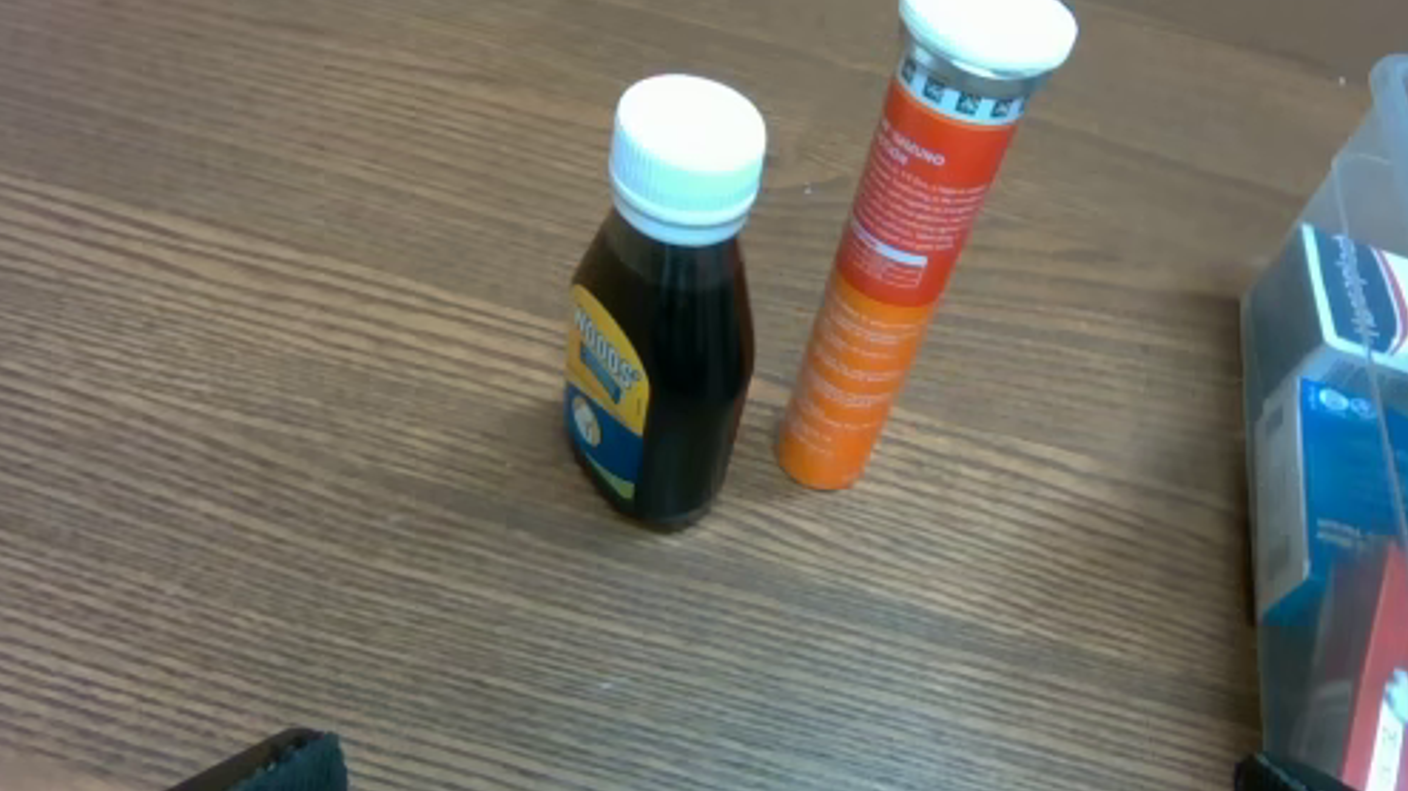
the dark bottle grasp width:
40 millimeters
the white cap near [686, 152] grasp width:
28 millimeters
larger camera distance the dark bottle or the container near [991, 29]:
the dark bottle
measured depth of the white cap near [686, 152]:
173 millimeters
